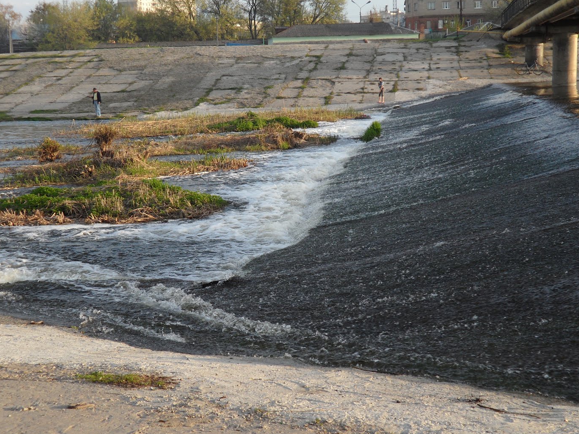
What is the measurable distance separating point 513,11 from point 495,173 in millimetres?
27018

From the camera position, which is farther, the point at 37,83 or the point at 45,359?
the point at 37,83

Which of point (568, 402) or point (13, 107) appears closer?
point (568, 402)

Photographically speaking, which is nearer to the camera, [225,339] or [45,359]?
[45,359]

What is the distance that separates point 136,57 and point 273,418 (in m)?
48.4

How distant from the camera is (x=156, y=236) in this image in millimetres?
10392

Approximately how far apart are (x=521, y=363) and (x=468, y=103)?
1934 cm

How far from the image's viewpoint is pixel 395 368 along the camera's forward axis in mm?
5342

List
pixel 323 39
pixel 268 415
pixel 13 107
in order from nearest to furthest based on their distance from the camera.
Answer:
1. pixel 268 415
2. pixel 13 107
3. pixel 323 39

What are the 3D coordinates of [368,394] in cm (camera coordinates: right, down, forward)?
(56, 126, 453)

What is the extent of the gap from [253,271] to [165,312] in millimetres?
1738

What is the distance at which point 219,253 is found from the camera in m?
9.49

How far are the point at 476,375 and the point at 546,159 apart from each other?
6.86 m

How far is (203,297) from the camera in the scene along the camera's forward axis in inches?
298

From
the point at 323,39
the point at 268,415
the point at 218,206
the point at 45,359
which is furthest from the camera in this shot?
the point at 323,39

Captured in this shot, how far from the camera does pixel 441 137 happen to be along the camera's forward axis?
56.3 feet

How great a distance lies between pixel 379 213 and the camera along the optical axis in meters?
10.4

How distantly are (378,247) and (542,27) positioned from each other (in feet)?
80.1

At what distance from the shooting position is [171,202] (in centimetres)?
1199

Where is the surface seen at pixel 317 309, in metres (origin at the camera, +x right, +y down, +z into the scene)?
(0.29, 0.99, 6.80)

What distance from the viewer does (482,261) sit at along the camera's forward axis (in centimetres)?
697

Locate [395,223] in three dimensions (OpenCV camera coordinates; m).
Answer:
(1.57, 0.10, 9.41)

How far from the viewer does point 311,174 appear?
15932 mm
